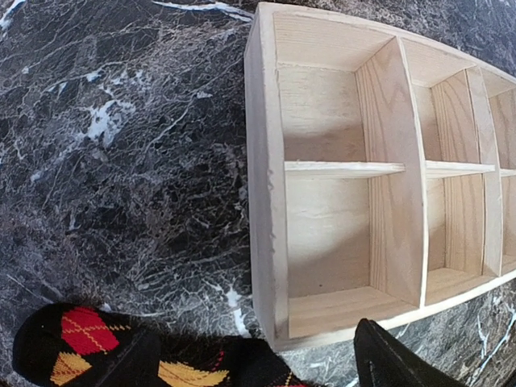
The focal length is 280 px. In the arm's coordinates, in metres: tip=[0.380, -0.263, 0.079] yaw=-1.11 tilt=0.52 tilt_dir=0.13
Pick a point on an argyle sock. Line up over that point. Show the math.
Argyle sock: at (68, 346)
Spot straight below the gripper: (236, 295)
Error right in the image: about -0.108 m
Error up in the image: about -0.036 m
Image right, in the arm's axes = (cos(yaw), sin(yaw)) = (cos(-1.11), sin(-1.11)) = (0.445, -0.896)
Image up, in the arm's axes = (-sin(yaw), cos(yaw)) = (0.896, 0.445)
Move = error right * image right + error up * image up = -0.108 * (0.445, -0.896) + (-0.036) * (0.896, 0.445) = (-0.080, 0.081) m
Goal = tip + move = (0.380, -0.263) + (-0.080, 0.081) = (0.300, -0.182) m
Length of the move = sqrt((-0.080)^2 + 0.081^2) = 0.114 m
Lined up before moving (within 0.02 m)? 0.114 >= 0.02, so no
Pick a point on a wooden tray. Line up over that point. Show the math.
Wooden tray: at (382, 133)
Spot straight below the gripper: (236, 295)
Error right in the image: about 0.084 m
Error up in the image: about 0.093 m
Image right, in the arm's axes = (cos(yaw), sin(yaw)) = (cos(-1.11), sin(-1.11)) = (0.445, -0.896)
Image up, in the arm's axes = (-sin(yaw), cos(yaw)) = (0.896, 0.445)
Move = error right * image right + error up * image up = 0.084 * (0.445, -0.896) + 0.093 * (0.896, 0.445) = (0.121, -0.034) m
Goal = tip + move = (0.380, -0.263) + (0.121, -0.034) = (0.501, -0.297) m
Length of the move = sqrt(0.121^2 + (-0.034)^2) = 0.126 m
Lined up before moving (within 0.02 m)? 0.126 >= 0.02, so no
